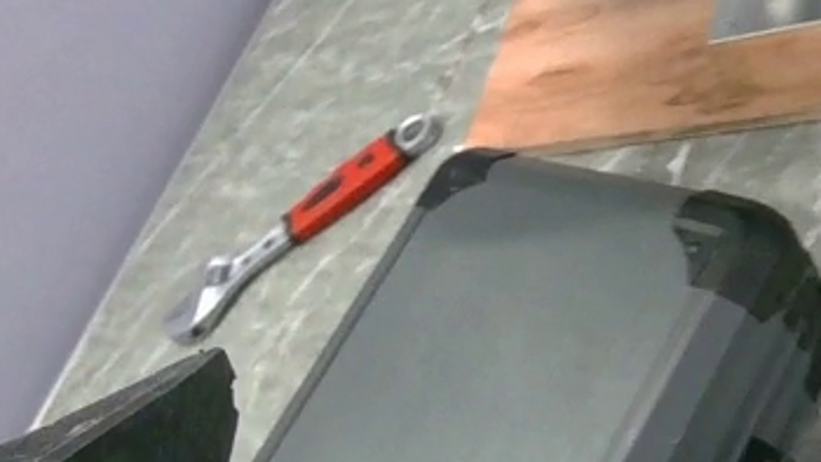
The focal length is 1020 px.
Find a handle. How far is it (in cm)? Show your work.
Location: (374, 165)
Opposite edges: (289, 230), (399, 147)
Span in pixels = sqrt((399 - 289)**2 + (230 - 147)**2) = 138 px
Physical span ~ 10.2 cm
Depth = focal length * physical span / span in pixels = 1020 * 10.2 / 138 = 75.4 cm
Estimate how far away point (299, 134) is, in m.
0.822
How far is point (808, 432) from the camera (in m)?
0.456
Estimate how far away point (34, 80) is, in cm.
84.9
